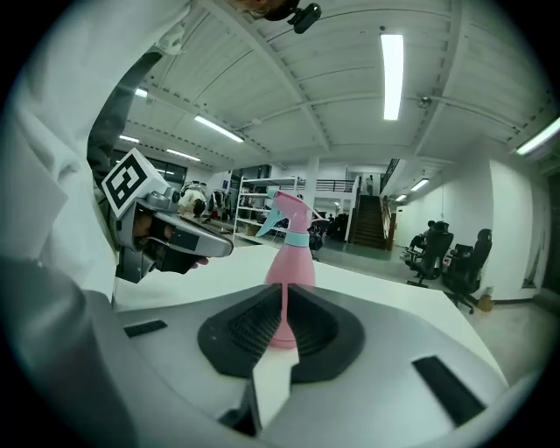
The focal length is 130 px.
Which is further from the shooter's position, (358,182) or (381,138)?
(358,182)

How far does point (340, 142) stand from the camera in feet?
8.318

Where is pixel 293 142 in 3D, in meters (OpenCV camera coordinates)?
(0.264, -1.880, 2.919)

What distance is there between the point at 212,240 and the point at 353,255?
3.079 m

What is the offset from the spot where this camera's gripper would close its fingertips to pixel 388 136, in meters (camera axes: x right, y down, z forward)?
(1.995, -1.639, 1.740)

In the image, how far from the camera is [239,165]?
4.098 meters

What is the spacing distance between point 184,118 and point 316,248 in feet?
13.003

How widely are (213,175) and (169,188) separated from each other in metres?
5.470

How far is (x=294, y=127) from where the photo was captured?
236.2 cm

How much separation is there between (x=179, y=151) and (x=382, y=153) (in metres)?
5.630

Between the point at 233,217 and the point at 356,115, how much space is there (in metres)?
5.148

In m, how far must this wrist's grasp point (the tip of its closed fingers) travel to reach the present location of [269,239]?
3.436

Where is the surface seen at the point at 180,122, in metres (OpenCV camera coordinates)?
(-2.332, -2.246, 2.157)

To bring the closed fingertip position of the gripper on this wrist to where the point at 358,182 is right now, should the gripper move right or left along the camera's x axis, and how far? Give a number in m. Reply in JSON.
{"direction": "right", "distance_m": 2.725}

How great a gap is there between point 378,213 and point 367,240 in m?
1.096

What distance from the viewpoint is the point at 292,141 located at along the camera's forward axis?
9.473ft

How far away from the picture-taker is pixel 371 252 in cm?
299.6

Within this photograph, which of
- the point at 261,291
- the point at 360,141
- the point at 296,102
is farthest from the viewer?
the point at 360,141

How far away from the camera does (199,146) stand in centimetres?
336.0

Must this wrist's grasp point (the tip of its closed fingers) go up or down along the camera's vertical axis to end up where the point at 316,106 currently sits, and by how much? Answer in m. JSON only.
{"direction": "up", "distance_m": 1.878}

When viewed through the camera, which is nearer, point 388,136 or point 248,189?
point 388,136

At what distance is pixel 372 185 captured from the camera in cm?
430.3

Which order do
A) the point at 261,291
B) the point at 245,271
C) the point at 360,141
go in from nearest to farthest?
the point at 261,291 < the point at 245,271 < the point at 360,141

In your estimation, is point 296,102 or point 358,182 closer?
point 296,102

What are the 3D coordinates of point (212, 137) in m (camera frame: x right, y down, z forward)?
(-1.853, -2.168, 2.916)

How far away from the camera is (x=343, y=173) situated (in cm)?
447.4

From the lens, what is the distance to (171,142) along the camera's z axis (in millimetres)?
2898
